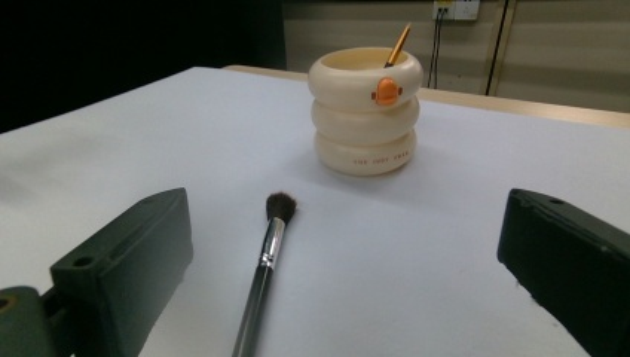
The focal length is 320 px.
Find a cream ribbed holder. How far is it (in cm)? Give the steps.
Location: (366, 106)
Edge pixels: (311, 111), (418, 111)
Span in the image = 418 − 311 = 107 px
Real span ≈ 9.7 cm
Distance from the camera = focal length × real span / span in the image = 320 × 9.7 / 107 = 29.0 cm
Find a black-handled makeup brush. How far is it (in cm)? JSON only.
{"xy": [281, 204], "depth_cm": 26.4}
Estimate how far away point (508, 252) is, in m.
0.085
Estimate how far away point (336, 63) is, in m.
0.319
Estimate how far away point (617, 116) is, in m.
0.417
